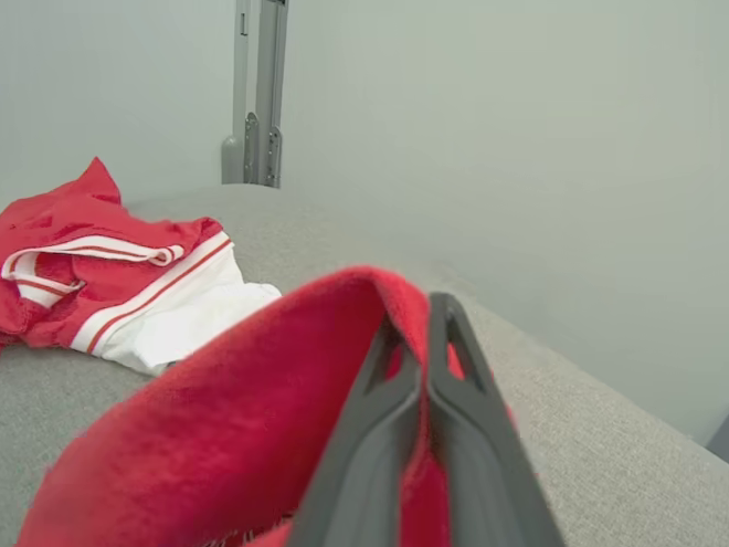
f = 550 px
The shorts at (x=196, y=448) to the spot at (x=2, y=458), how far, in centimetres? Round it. 25
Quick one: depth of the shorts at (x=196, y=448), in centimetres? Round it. 12
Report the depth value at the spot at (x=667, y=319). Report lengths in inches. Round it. 27
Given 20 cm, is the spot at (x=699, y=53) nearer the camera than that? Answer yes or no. no
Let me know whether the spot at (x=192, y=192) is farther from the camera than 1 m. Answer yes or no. no
